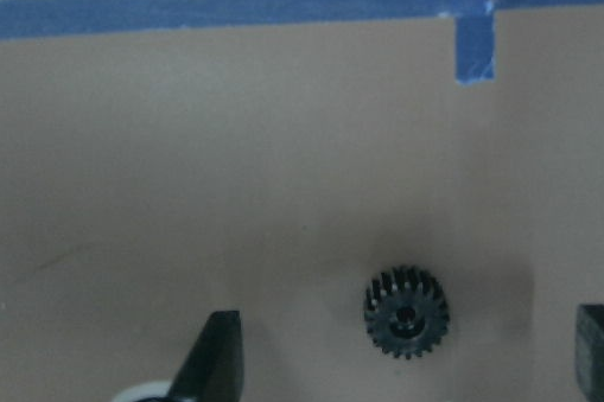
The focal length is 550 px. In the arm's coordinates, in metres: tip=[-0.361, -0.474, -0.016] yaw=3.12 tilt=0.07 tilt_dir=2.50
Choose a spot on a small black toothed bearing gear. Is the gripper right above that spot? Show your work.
Small black toothed bearing gear: at (407, 317)
Going straight down, the gripper lands at: (404, 320)
Offset right in the picture: about -0.001 m
Offset up in the picture: about 0.008 m
Picture right, in the arm's axes = (cos(yaw), sin(yaw)) = (cos(3.12), sin(3.12)) = (-1.000, 0.022)
Picture up, in the arm's axes = (-sin(yaw), cos(yaw)) = (-0.022, -1.000)
Move = offset right * picture right + offset up * picture up = -0.001 * (-1.000, 0.022) + 0.008 * (-0.022, -1.000) = (0.001, -0.008) m
Goal = tip + move = (-0.361, -0.474) + (0.001, -0.008) = (-0.360, -0.482) m
Length of the move = sqrt(0.001^2 + (-0.008)^2) = 0.008 m
Lined up (within 0.02 m)? 0.008 < 0.02, so yes
